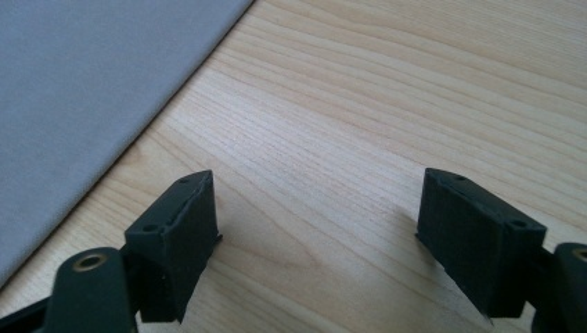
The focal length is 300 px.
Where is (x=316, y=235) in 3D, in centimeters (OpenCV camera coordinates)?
(0.9, 2.7, 11.7)

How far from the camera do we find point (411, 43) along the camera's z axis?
164mm

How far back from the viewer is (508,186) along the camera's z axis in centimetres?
12.3

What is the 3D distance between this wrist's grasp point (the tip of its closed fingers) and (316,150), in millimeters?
25

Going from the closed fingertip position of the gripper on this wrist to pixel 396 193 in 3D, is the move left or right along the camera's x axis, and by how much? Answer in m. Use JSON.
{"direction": "right", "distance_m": 0.034}

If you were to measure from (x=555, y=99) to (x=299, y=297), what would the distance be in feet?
0.498

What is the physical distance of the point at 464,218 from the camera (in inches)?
2.92

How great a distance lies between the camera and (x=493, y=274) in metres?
0.066

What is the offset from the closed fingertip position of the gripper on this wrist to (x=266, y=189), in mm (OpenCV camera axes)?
(-20, 3, 14)

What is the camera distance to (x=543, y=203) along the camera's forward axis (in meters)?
0.120

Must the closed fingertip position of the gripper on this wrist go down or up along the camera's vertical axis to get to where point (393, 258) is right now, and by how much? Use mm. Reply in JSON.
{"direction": "down", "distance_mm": 28}

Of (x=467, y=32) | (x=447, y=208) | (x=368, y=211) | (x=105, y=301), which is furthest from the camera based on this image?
(x=467, y=32)

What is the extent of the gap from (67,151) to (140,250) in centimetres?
10.9

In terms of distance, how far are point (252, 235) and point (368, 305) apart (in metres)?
0.049

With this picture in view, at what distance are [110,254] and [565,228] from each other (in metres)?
0.152

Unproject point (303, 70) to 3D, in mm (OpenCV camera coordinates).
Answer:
(6, -50, 156)

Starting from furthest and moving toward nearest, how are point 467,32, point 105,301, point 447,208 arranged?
point 467,32
point 447,208
point 105,301

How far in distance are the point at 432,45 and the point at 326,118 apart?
0.257 ft

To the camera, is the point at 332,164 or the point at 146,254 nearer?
the point at 146,254

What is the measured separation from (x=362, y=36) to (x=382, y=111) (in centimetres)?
5.1

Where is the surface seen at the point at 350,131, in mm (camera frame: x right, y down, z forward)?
(26, -16, 138)

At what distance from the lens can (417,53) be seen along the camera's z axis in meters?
0.160

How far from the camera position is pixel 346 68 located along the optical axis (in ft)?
0.512

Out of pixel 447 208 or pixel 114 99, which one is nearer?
pixel 447 208

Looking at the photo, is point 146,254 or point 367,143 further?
point 367,143

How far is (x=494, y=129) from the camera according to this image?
0.450ft

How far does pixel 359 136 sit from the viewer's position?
13.6cm
